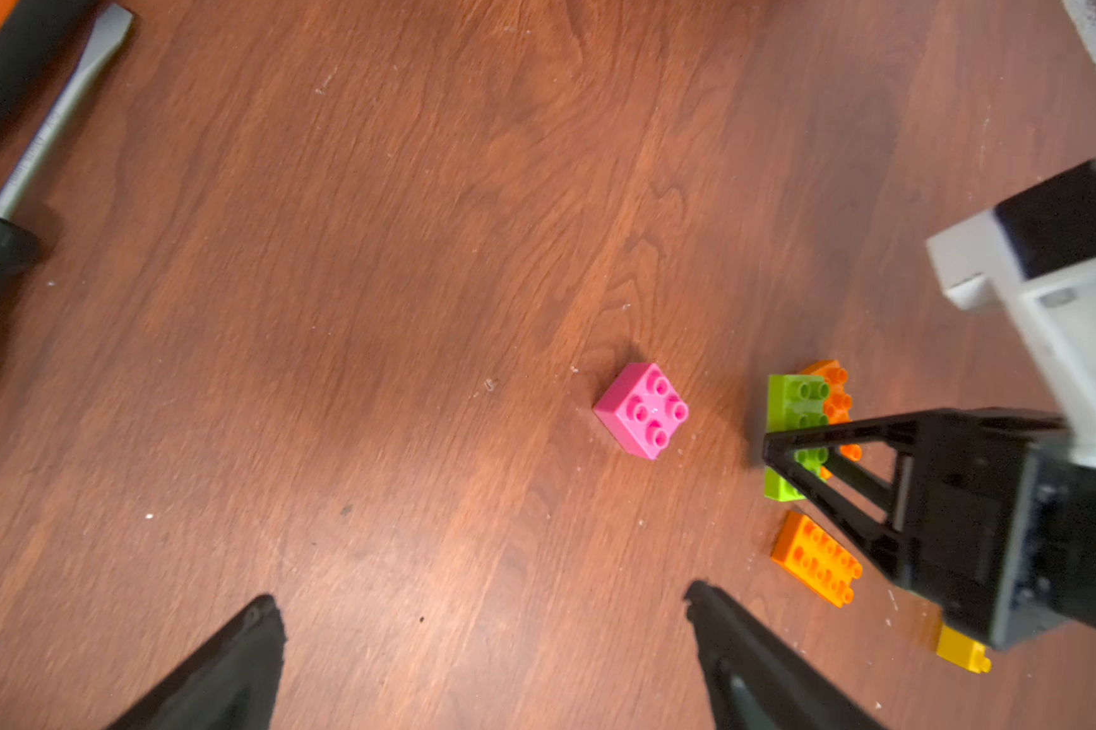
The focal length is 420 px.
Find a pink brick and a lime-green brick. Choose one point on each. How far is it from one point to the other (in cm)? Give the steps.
Pink brick: at (642, 411), depth: about 20.3 cm
Lime-green brick: at (798, 395), depth: about 24.2 cm
Offset in the image plane: about 10.3 cm
Depth offset = 24.2 - 20.3 = 3.9 cm
Straight-line distance = sqrt(offset in the image plane^2 + depth offset^2) = sqrt(10.3^2 + 3.9^2) = 11.0 cm
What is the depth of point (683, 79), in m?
0.236
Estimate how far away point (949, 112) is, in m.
0.331
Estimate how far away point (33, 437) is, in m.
0.139
